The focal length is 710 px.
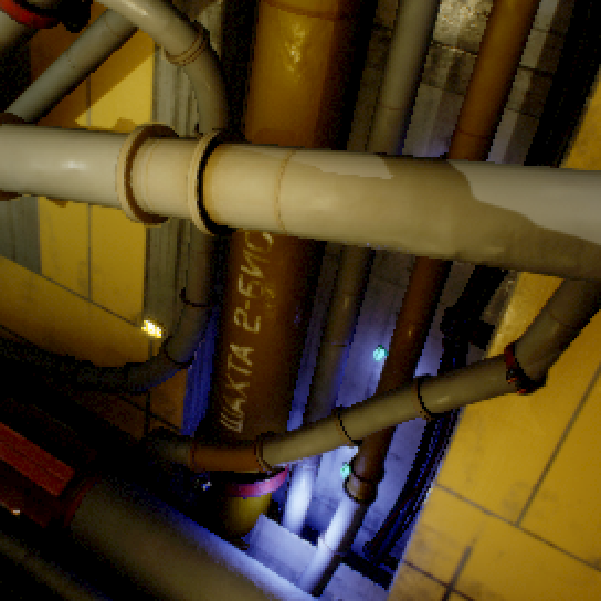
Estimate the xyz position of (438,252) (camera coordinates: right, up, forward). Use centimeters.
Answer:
(66, 24, 349)

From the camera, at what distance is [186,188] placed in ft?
12.8

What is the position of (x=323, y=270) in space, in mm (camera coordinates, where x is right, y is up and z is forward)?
(178, 266, 5959)

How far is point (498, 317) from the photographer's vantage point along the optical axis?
540cm

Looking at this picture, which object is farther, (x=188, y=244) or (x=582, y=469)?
(x=188, y=244)

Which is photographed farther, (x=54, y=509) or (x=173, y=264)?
(x=54, y=509)

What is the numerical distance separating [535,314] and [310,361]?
234 centimetres

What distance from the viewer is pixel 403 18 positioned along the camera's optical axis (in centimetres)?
423

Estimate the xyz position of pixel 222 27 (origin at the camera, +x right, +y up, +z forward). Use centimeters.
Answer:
(-56, 192, 480)

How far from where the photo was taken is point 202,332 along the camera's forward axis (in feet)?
20.0

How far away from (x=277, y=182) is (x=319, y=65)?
1093 millimetres

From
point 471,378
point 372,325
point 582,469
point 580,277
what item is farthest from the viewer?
point 372,325

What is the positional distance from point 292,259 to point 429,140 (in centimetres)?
130

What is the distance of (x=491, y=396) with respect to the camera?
4.75 metres

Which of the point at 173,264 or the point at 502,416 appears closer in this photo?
the point at 502,416

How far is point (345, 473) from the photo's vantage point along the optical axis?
687 centimetres

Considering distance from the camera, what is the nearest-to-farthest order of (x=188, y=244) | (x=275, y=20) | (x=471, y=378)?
1. (x=275, y=20)
2. (x=471, y=378)
3. (x=188, y=244)

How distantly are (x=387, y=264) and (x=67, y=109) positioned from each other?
9.87 ft

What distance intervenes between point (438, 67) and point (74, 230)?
371 centimetres

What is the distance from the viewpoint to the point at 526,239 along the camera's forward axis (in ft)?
10.5

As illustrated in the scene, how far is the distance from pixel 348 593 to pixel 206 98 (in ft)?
15.9

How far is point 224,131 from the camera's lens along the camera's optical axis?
13.2 feet

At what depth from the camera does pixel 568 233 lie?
3113 mm
